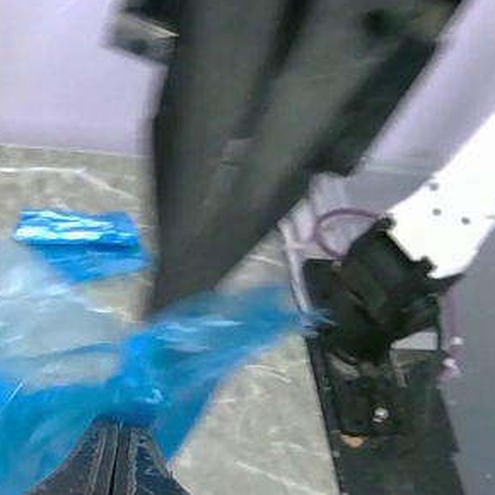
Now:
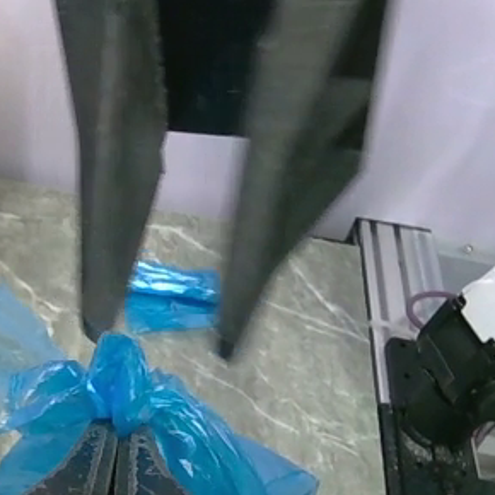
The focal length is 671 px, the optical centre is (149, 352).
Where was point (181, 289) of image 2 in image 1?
[95, 235]
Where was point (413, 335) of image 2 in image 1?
[327, 254]
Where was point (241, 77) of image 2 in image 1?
moved
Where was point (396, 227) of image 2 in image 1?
hidden
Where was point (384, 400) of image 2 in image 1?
[307, 322]
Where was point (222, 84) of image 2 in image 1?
moved
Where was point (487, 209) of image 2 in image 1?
hidden
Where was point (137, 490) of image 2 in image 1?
on the gripper
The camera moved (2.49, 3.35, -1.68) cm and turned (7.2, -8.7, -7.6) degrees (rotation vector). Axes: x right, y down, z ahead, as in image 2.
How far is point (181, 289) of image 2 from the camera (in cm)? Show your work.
Match in image 1: (95, 235)
Lens distortion: small
Without the rotation = (95, 235) rotated by (-7.2, 8.7, 7.6) degrees = (207, 321)
Parallax in y = 321 − 289 = 32 px
Pixels from centre = 321 − 352 = -31 px
Depth = (focal length × move down − pixels from centre × move ahead) / parallax = (671 × 3.35 − (-31) × (-1.68)) / 32 = (2247.85 − 52.08) / 32 = 2195.77 / 32 = 68.6 cm
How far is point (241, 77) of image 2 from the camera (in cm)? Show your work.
Match in image 1: it moved, so can't triangulate
Depth by eye ≈ 18.0 cm
